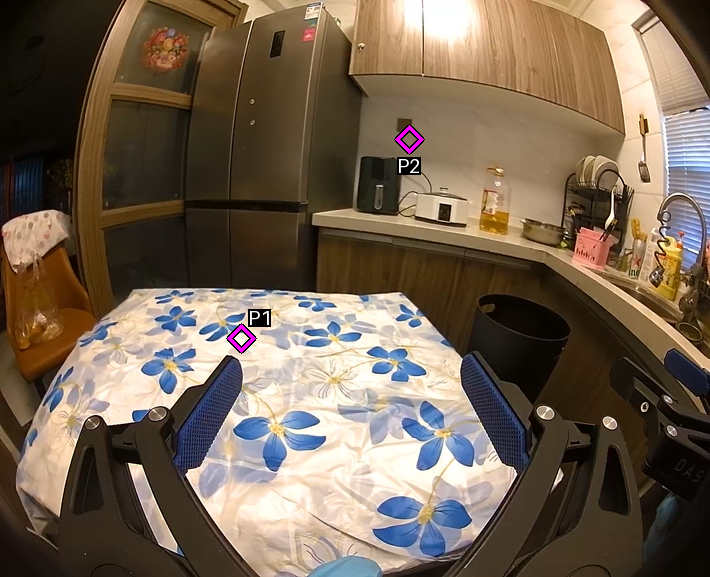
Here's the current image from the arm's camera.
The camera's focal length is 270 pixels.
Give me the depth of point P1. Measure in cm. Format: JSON {"answer_cm": 43.6}
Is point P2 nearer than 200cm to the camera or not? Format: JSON {"answer": true}
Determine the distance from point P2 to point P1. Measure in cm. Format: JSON {"answer_cm": 143.9}
